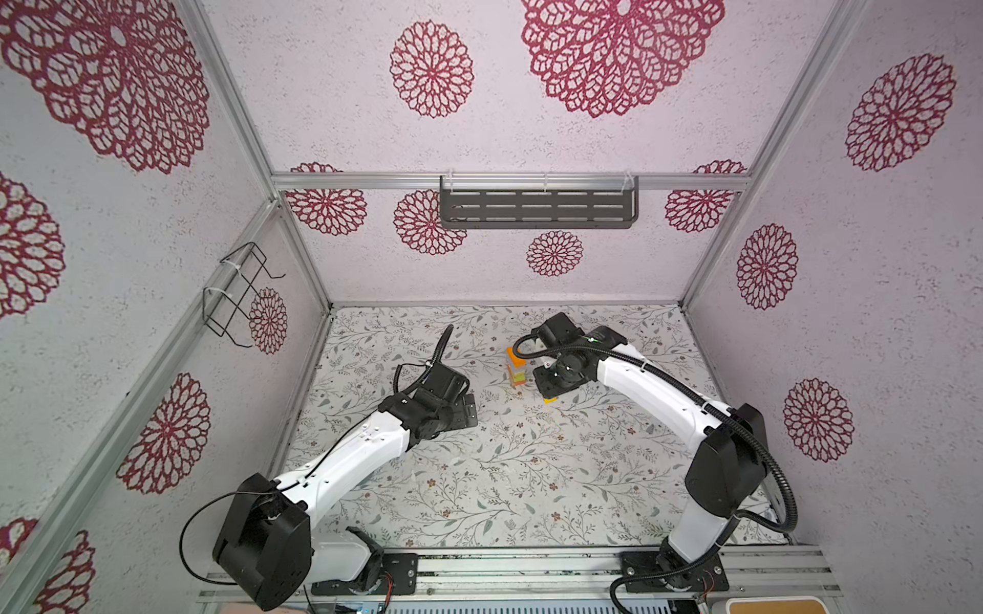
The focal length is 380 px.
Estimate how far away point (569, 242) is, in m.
1.120
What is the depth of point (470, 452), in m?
0.924
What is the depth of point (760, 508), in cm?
84.2
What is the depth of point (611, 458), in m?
0.915
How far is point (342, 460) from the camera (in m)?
0.489
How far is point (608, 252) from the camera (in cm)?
115.1
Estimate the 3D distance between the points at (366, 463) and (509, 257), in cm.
79.9
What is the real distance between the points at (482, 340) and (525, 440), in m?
0.338
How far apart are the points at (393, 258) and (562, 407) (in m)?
0.657
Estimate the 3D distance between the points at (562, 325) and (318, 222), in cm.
77.1
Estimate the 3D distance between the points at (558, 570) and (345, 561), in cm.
41.9
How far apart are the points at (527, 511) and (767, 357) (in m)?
0.696
